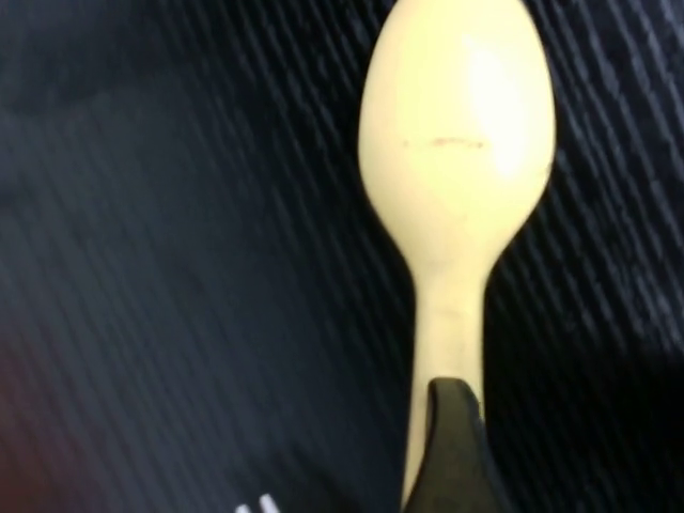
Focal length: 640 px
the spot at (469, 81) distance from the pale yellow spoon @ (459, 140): 1.1 centimetres
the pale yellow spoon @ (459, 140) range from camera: 12.4 centimetres
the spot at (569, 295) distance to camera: 14.7 centimetres
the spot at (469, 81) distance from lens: 12.4 centimetres
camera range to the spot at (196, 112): 17.3 centimetres
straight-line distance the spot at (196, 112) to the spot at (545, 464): 12.5 centimetres
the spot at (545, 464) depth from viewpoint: 15.5 centimetres
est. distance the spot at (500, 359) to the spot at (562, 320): 1.7 centimetres
